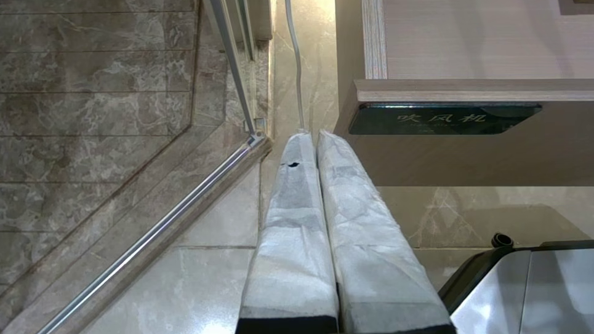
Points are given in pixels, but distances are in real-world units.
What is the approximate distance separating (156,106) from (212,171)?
14.1 cm

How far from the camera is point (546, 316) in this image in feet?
1.161

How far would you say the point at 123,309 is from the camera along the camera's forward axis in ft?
1.743

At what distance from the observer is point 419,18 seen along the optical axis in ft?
1.339

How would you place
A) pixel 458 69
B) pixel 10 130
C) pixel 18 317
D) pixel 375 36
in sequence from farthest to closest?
pixel 10 130 > pixel 18 317 > pixel 458 69 > pixel 375 36

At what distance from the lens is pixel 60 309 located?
50.2 centimetres

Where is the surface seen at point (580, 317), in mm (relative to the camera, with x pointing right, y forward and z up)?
(242, 356, -129)

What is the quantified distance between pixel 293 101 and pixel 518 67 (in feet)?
1.035

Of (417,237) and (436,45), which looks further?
(417,237)

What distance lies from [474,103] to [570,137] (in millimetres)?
98

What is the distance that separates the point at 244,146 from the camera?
22.29 inches

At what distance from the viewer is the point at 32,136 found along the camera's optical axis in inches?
22.23

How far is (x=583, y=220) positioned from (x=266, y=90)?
493 millimetres

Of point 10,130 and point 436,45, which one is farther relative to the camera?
point 10,130

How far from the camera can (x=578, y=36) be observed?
0.408m

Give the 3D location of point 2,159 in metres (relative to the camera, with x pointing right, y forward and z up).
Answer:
(-0.425, 0.552, 0.011)

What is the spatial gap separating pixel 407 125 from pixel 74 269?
0.491 metres

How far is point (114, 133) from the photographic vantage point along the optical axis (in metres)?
0.577

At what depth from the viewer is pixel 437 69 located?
390mm

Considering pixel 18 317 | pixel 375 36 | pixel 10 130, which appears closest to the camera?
pixel 375 36

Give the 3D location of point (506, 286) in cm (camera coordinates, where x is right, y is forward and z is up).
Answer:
(18.0, 35.6, -10.4)

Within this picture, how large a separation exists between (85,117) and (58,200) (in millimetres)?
128

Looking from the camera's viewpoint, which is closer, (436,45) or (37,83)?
(436,45)
